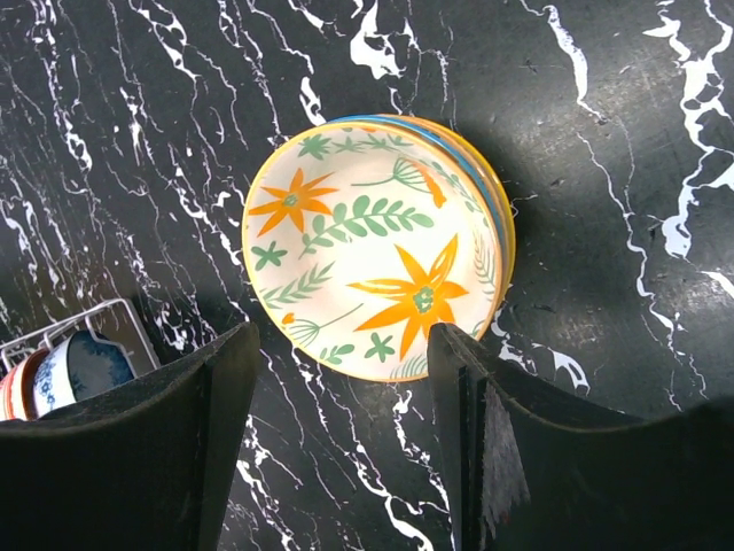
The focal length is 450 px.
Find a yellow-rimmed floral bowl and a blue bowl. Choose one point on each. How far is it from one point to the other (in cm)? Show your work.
Yellow-rimmed floral bowl: at (373, 246), depth ≈ 24.2 cm
Blue bowl: at (82, 367), depth ≈ 40.7 cm
Offset in the image plane ≈ 28.1 cm
Depth offset = 40.7 - 24.2 = 16.5 cm
Straight-line distance = √(offset in the image plane² + depth offset²) = √(28.1² + 16.5²) = 32.6 cm
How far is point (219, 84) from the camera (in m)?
0.326
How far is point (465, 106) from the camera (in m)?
0.250
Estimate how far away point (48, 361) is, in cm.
35.2
